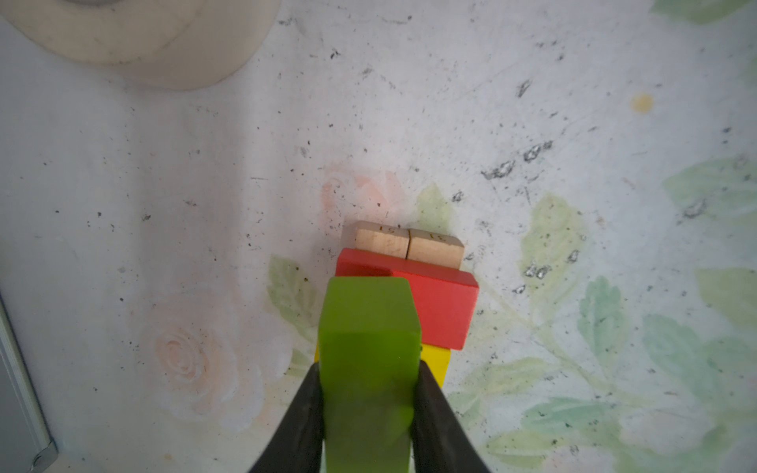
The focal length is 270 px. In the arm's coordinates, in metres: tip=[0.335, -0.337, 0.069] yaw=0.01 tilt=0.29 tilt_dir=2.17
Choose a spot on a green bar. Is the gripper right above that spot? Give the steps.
Green bar: at (369, 339)
Going straight down, the gripper lands at: (366, 381)
Error right in the image ≈ 0.003 m
Error up in the image ≈ 0.026 m
Image right, in the arm's axes = (cos(yaw), sin(yaw)) = (cos(0.01), sin(0.01)) = (1.000, 0.010)
Image up, in the arm's axes = (-sin(yaw), cos(yaw)) = (-0.010, 1.000)
Move = error right * image right + error up * image up = 0.003 * (1.000, 0.010) + 0.026 * (-0.010, 1.000) = (0.003, 0.026) m
New position = tip + move = (0.335, -0.337) + (0.003, 0.026) = (0.338, -0.311) m
Length of the move = sqrt(0.003^2 + 0.026^2) = 0.026 m
Lined up (within 0.02 m)? 0.026 >= 0.02, so no
